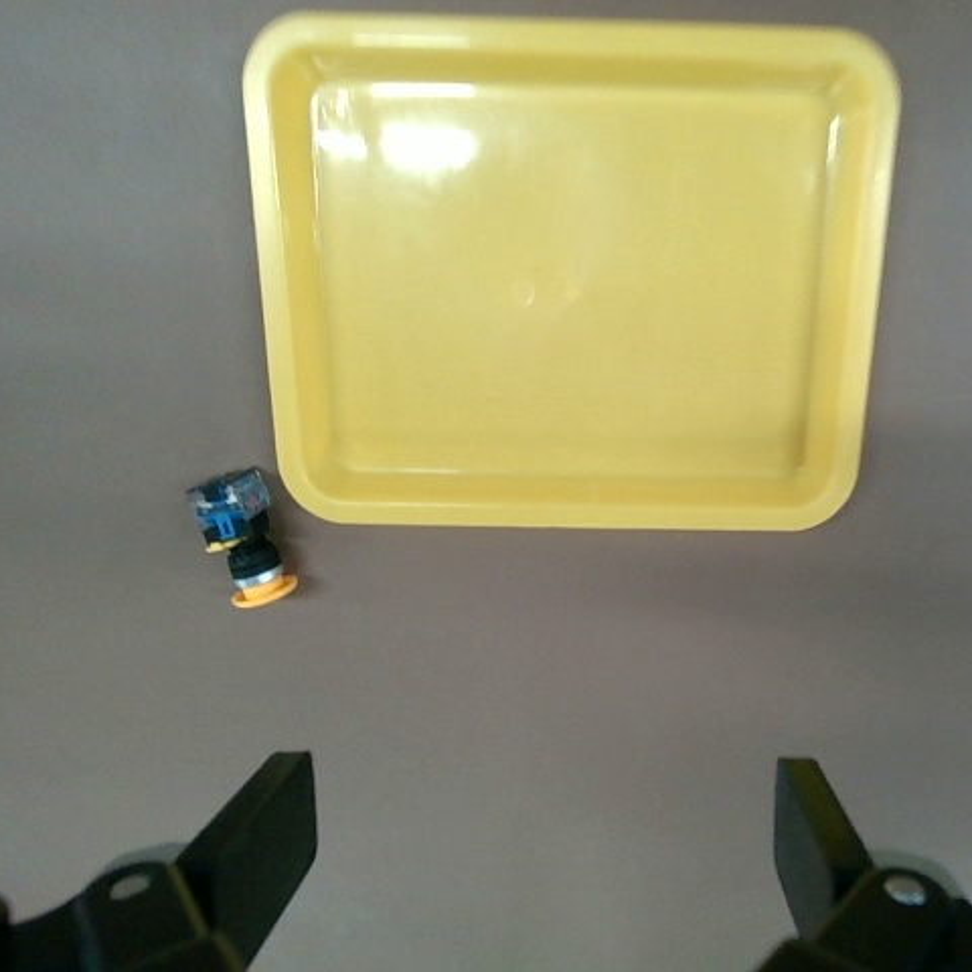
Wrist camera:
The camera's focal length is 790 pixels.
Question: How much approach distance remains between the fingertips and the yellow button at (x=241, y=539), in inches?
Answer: 11.6

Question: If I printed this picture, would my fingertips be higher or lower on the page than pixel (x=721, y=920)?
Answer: higher

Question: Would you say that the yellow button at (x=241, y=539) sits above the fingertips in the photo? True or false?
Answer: true

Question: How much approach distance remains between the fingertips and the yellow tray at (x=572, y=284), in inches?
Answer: 11.8

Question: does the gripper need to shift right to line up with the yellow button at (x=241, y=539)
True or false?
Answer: false

